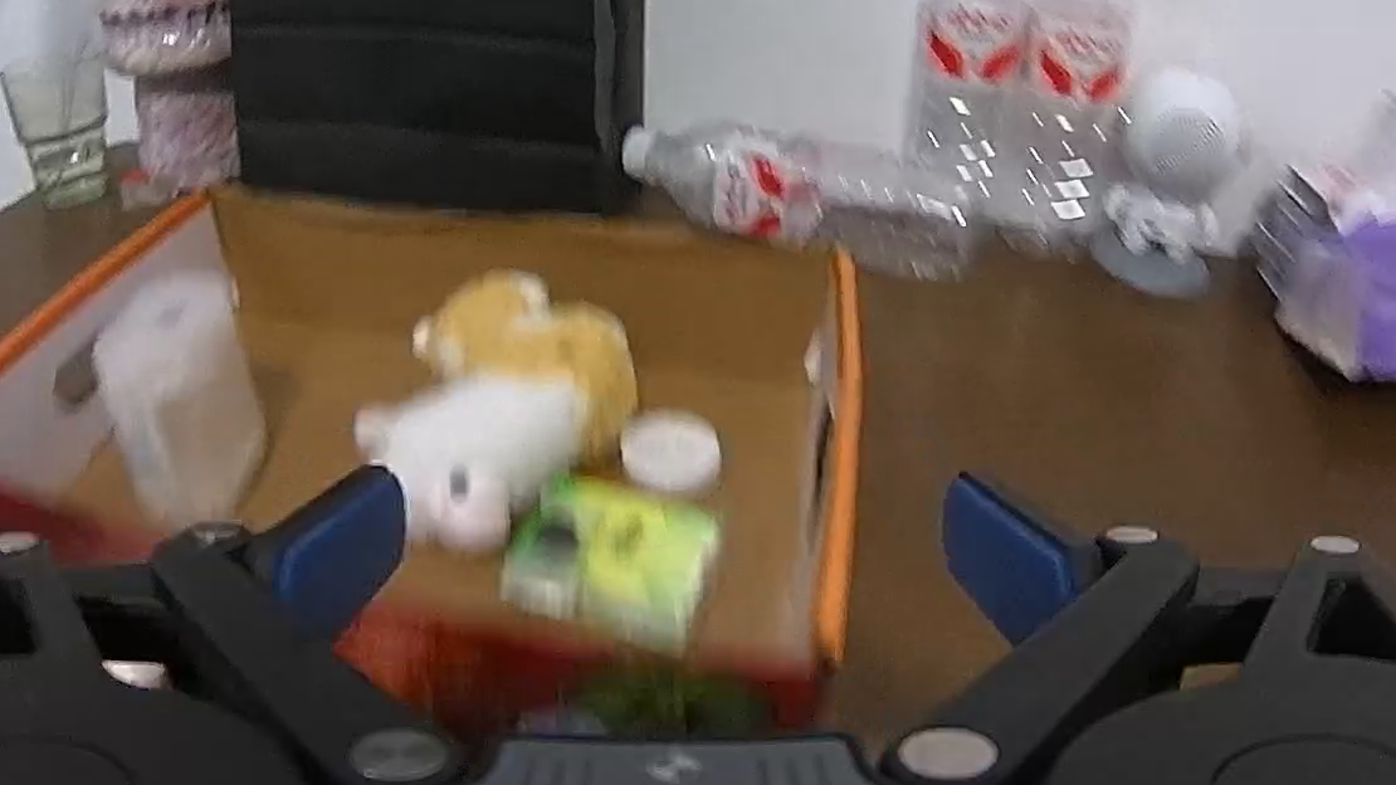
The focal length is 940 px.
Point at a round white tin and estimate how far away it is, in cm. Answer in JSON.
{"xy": [668, 449], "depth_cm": 38.1}
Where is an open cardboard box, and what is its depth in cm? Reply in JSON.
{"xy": [842, 395], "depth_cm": 31.6}
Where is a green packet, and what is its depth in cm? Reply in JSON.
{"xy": [620, 545], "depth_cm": 31.3}
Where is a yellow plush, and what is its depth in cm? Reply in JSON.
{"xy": [536, 346], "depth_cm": 36.0}
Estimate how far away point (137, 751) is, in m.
0.05
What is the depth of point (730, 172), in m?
0.55
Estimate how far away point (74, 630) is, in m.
0.07
